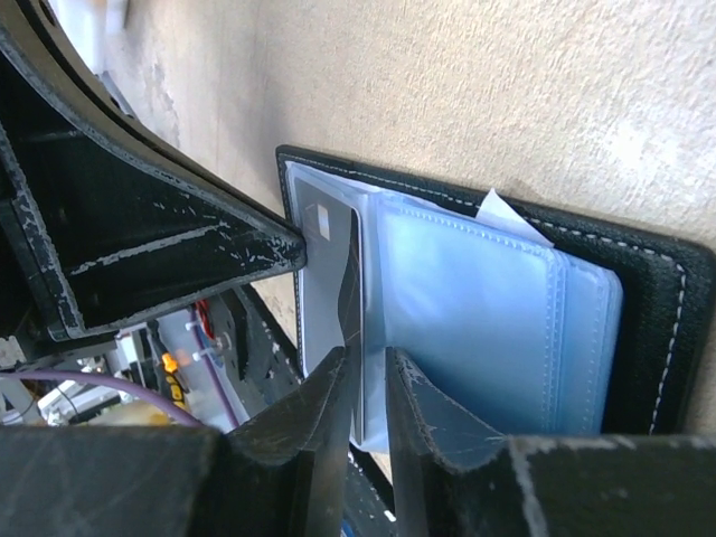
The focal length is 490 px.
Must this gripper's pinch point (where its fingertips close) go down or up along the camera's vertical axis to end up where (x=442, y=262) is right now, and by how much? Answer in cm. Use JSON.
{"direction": "up", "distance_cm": 3.0}

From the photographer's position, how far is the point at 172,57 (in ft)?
0.953

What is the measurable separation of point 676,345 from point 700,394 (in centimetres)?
1.0

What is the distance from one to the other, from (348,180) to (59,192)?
86 millimetres

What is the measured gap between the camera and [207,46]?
0.234 m

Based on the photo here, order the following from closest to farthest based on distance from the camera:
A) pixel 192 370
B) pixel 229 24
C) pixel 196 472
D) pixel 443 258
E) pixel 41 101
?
1. pixel 196 472
2. pixel 443 258
3. pixel 41 101
4. pixel 229 24
5. pixel 192 370

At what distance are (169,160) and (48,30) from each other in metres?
0.048

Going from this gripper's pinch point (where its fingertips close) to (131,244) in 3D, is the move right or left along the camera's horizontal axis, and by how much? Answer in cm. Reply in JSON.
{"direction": "left", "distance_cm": 7.6}

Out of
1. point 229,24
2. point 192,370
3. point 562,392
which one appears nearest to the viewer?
point 562,392

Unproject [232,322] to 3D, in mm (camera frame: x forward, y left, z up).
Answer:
(308, 79, -34)

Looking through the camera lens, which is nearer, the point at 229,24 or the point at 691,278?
the point at 691,278

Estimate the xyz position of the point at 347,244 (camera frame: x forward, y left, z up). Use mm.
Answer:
(153, 3, 7)

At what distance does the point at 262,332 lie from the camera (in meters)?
0.292

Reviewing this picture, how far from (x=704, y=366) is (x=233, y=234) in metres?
0.143

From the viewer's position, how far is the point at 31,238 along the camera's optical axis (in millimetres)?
140

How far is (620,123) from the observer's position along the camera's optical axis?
7.8cm

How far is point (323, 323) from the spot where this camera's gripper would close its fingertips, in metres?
0.043

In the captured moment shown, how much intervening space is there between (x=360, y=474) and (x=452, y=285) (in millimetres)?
145

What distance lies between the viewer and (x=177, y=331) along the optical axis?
0.573 metres

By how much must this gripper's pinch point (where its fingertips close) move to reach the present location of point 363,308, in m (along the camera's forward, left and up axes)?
(0.000, 0.001, 0.016)

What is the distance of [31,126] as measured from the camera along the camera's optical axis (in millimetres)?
136

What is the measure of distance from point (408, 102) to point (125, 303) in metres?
0.114

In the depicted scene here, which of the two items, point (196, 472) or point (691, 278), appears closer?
point (196, 472)

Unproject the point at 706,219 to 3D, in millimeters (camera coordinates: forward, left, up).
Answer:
(71, -52, 7)

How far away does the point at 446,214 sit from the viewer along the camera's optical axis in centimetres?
11.3

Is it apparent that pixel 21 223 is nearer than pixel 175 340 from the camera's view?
Yes

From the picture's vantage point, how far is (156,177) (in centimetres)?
15.1
